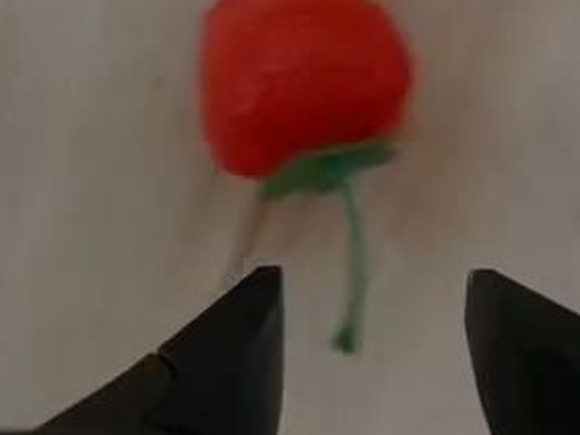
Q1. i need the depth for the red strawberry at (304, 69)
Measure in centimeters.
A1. 11.1 cm

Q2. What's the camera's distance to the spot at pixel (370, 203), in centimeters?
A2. 15.1 cm

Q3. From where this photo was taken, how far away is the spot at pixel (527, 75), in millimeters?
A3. 145 mm

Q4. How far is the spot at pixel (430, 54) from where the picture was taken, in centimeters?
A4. 14.3 cm

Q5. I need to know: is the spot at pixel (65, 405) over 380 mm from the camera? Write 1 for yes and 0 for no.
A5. 0

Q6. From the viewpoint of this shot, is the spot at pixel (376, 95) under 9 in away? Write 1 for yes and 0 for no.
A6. 1

